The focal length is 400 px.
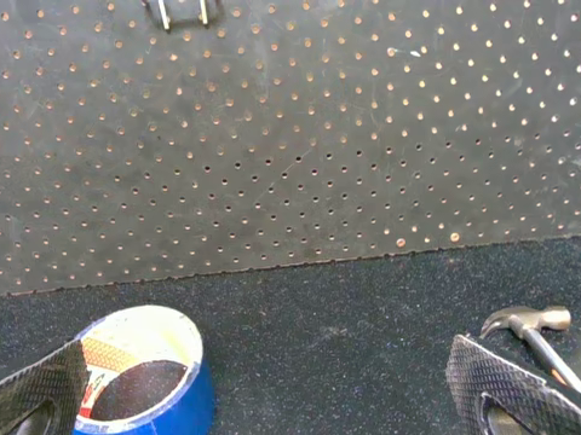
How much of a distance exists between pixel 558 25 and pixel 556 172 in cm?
12.2

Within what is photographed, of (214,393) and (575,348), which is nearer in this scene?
(214,393)

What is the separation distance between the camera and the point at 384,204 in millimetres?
360

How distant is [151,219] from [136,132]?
0.077m

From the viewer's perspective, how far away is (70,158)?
0.317 meters

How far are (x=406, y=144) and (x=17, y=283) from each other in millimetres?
374

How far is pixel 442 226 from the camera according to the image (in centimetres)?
37.5

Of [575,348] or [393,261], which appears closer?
[575,348]

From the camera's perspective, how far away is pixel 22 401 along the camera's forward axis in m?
0.070

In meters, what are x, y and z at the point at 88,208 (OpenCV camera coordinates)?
(-0.175, -0.008, 0.334)

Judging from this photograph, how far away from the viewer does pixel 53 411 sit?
0.081 meters

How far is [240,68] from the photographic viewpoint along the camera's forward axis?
11.90 inches

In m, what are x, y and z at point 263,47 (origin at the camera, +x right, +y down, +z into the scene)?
(-0.021, -0.128, 0.299)

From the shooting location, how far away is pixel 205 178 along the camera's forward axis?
334mm

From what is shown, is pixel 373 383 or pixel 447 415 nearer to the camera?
pixel 447 415

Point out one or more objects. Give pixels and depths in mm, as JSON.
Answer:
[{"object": "tape", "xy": [144, 370], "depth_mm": 280}, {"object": "hammer", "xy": [531, 326], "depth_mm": 282}]

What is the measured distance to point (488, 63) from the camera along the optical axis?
0.319 meters

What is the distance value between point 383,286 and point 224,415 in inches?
6.61
